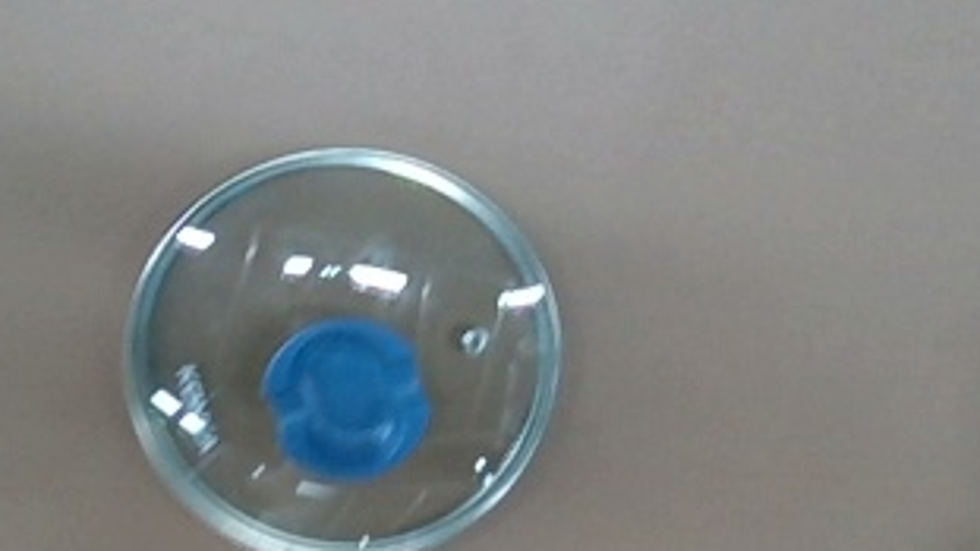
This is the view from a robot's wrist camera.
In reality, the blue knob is 0.05 m wide.
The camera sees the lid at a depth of 0.44 m.
